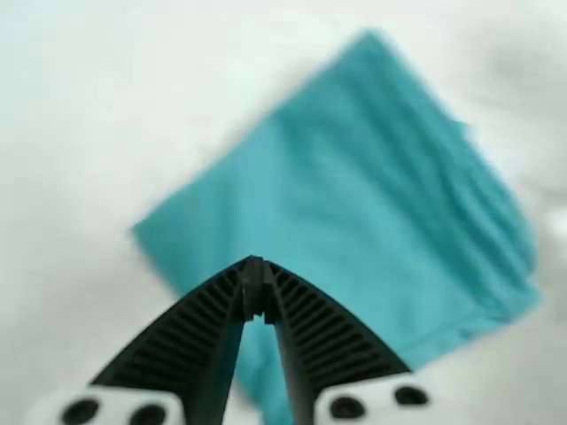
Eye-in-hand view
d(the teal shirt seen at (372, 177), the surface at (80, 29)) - 187 mm
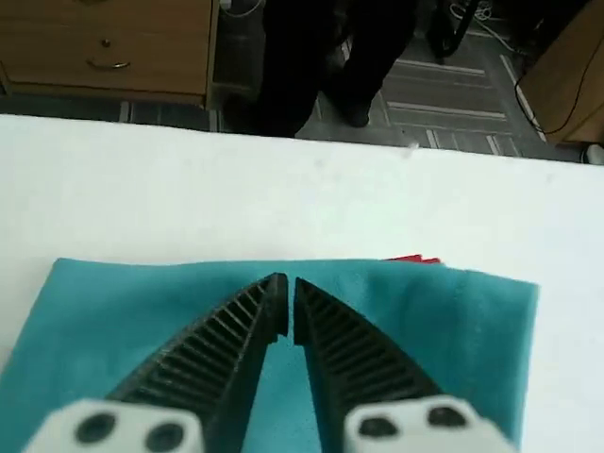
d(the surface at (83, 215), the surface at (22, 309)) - 59 mm
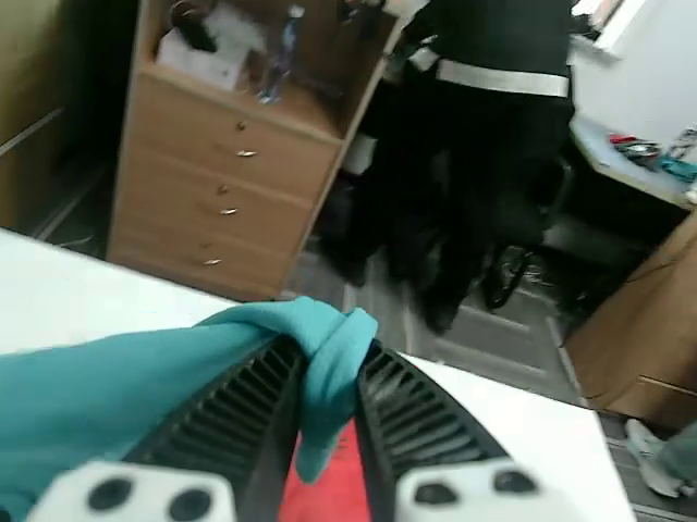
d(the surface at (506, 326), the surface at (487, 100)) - 994 mm
